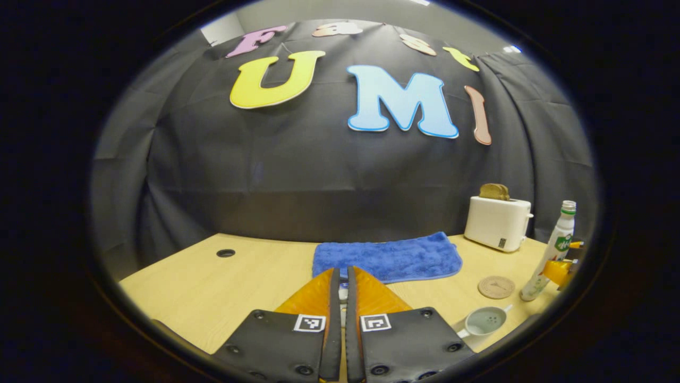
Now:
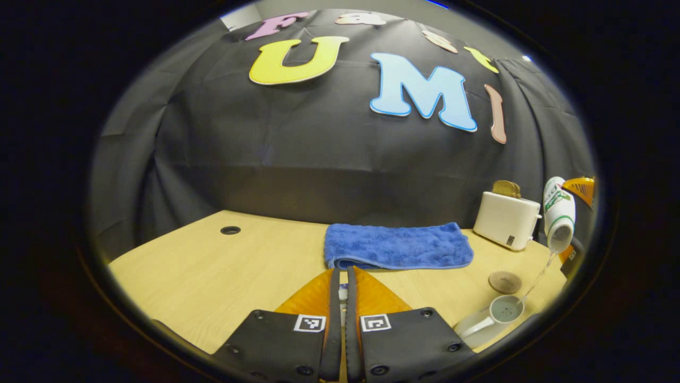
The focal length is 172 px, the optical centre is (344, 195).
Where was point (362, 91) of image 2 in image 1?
[340, 108]
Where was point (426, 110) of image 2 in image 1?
[404, 122]
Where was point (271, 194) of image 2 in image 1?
[260, 216]
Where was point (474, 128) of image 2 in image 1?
[455, 135]
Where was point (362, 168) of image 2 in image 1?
[344, 187]
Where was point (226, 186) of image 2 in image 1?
[218, 210]
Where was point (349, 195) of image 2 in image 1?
[335, 213]
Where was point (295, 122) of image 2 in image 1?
[277, 146]
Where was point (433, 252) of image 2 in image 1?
[419, 264]
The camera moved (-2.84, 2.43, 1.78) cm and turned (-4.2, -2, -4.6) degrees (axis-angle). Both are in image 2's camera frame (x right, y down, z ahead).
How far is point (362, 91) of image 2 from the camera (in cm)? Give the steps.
In image 1: (340, 108)
Lens distortion: too large to triangulate
Depth by eye ≈ 44.8 cm
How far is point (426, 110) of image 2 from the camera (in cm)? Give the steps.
In image 1: (404, 122)
Lens distortion: too large to triangulate
Depth by eye ≈ 45.2 cm
